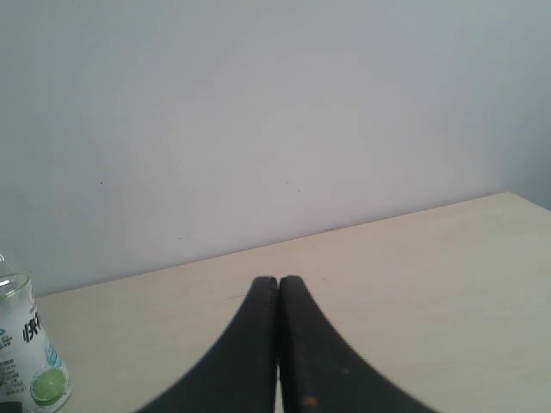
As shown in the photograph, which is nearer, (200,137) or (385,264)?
(385,264)

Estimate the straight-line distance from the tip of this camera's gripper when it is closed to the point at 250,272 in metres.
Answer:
0.494

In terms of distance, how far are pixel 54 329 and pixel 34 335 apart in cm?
17.6

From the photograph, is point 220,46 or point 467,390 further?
point 220,46

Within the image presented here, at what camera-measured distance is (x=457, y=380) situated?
1.187 feet

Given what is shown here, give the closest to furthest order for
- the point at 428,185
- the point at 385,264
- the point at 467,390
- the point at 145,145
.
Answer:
the point at 467,390
the point at 385,264
the point at 145,145
the point at 428,185

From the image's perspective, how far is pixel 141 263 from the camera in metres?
0.662

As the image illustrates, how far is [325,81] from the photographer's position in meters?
0.594

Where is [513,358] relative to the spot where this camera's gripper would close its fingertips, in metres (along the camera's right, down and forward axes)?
(0.206, 0.113, 0.251)

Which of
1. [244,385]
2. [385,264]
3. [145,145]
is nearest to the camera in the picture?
[244,385]

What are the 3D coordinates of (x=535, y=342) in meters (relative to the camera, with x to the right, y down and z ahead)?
(0.234, 0.138, 0.383)

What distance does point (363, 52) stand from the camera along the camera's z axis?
23.08 inches

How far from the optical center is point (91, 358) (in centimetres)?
49.7

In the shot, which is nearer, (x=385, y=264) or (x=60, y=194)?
(x=385, y=264)

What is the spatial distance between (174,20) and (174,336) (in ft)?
1.286

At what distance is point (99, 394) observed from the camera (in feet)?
1.440

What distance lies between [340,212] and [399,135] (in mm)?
147

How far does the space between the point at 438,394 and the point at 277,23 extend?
18.03 inches

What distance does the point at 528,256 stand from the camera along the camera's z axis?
1.652 feet

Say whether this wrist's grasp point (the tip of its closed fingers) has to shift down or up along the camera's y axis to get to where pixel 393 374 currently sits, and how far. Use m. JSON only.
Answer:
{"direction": "down", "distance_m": 0.132}

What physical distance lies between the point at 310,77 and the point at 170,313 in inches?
14.45

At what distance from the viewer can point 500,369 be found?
36.3 cm

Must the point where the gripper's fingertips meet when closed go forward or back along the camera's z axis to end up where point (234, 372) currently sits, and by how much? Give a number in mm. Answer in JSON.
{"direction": "back", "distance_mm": 49}

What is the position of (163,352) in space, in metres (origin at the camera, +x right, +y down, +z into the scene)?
(-0.125, 0.184, 0.480)

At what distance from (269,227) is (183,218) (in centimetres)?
13.3

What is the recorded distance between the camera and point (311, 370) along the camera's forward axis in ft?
0.238

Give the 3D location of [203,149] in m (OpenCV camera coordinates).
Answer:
(-0.102, -0.057, 0.610)
